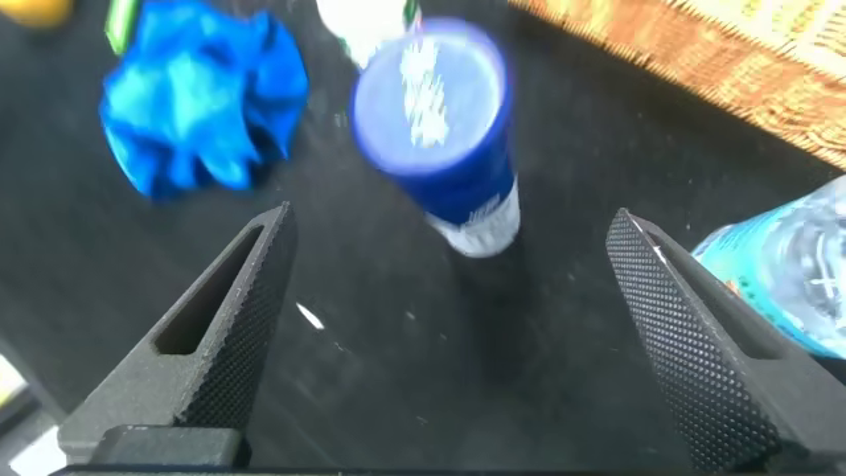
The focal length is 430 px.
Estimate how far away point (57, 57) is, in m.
0.413
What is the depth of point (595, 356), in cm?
26.0
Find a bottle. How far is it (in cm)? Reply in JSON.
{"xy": [773, 255], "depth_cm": 15.0}
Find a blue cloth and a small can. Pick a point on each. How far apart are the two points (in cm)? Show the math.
Blue cloth: at (206, 81), depth: about 30.2 cm
Small can: at (432, 87), depth: about 12.5 cm
Difference across the image: about 16.9 cm
Depth difference = 30.2 - 12.5 = 17.7 cm
Straight-line distance = sqrt(difference across the image^2 + depth difference^2) = sqrt(16.9^2 + 17.7^2) = 24.5 cm
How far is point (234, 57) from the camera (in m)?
0.323
